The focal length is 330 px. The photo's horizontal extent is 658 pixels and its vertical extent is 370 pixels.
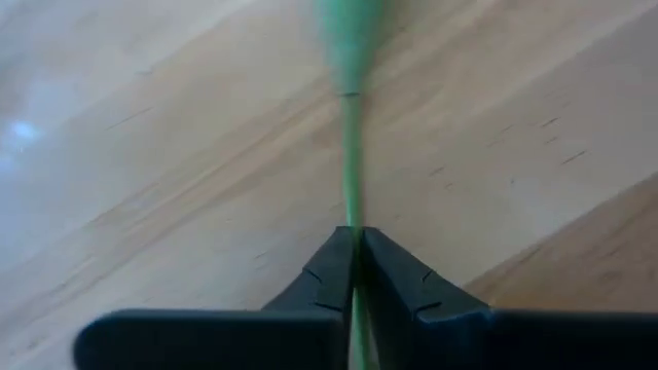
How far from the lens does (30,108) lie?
127 mm

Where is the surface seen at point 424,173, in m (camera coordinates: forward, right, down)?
(0.098, 0.027, -0.004)

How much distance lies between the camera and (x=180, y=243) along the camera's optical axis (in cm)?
10.7

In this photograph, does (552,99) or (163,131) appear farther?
(163,131)

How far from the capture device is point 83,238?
11.4 centimetres

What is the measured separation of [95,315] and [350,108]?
0.107 m

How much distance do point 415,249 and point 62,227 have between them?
121 mm

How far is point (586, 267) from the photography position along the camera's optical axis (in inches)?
3.41

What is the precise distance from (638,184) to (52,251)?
0.183 meters

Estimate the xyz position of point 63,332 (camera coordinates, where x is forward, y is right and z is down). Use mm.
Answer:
(110, -89, 48)

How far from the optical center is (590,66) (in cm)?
9.4

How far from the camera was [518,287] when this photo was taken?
0.089 meters

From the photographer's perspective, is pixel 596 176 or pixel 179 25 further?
pixel 179 25

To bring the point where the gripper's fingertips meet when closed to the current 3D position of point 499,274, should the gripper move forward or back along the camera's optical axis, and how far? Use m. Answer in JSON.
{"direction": "back", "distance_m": 0.020}

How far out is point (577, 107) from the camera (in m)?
0.093

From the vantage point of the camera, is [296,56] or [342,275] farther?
[296,56]

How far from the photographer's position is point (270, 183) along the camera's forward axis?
4.14 inches

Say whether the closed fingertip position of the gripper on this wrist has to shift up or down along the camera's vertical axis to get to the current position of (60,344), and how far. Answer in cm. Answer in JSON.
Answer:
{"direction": "down", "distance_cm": 3.3}

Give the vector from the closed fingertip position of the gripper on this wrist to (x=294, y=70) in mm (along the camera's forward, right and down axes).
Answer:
(0, -22, -58)

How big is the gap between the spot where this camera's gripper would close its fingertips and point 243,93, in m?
0.065

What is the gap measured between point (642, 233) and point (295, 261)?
0.305 ft

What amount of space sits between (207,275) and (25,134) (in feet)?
0.306

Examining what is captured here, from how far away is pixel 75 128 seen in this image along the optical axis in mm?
122

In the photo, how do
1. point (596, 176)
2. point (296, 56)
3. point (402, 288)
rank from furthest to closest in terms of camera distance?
point (296, 56) → point (596, 176) → point (402, 288)

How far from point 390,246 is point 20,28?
0.168 metres

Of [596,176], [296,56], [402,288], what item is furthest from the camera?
[296,56]

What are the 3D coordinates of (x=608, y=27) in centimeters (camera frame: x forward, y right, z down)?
(9.5, 8.0, -4.6)
